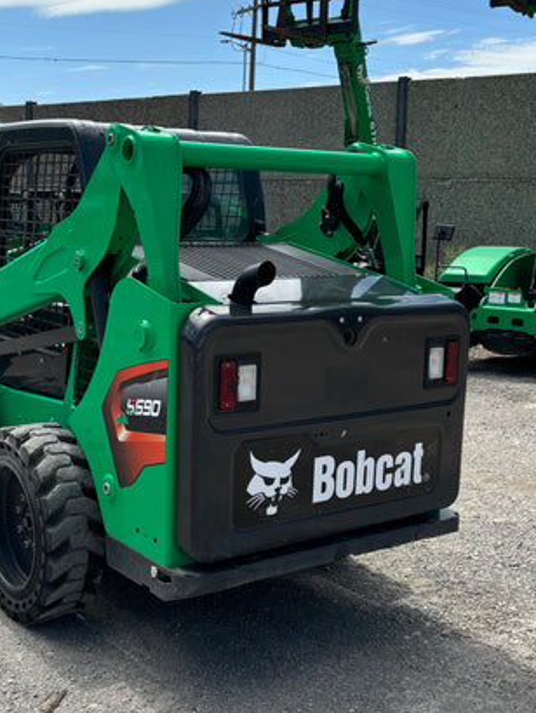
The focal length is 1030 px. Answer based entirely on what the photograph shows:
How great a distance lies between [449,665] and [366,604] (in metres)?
0.63

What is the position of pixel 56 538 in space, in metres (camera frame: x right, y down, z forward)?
(-0.83, 0.71, 4.00)

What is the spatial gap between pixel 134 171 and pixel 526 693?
8.11 feet

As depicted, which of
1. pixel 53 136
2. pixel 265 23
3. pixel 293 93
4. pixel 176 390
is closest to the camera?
pixel 176 390

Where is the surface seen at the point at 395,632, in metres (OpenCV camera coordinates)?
(0.55, 1.19, 4.47)

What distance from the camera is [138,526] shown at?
153 inches

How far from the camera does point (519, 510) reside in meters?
6.33

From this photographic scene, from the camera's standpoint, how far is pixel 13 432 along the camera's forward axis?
14.3 feet

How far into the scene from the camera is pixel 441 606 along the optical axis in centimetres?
481

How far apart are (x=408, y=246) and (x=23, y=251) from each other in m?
1.89

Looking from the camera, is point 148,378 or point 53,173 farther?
point 53,173

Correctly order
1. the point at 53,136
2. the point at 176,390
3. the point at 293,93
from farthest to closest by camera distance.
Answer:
the point at 293,93
the point at 53,136
the point at 176,390

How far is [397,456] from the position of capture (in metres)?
4.22

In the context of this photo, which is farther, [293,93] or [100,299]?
[293,93]

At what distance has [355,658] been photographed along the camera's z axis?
419cm

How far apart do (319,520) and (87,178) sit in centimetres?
178

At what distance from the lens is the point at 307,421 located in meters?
3.87

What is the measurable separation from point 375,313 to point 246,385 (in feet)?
2.12

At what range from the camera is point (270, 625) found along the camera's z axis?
445 cm

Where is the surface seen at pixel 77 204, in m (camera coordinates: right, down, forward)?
(-0.84, -0.67, 4.50)

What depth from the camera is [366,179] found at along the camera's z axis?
480 centimetres

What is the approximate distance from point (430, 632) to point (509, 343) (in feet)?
22.9
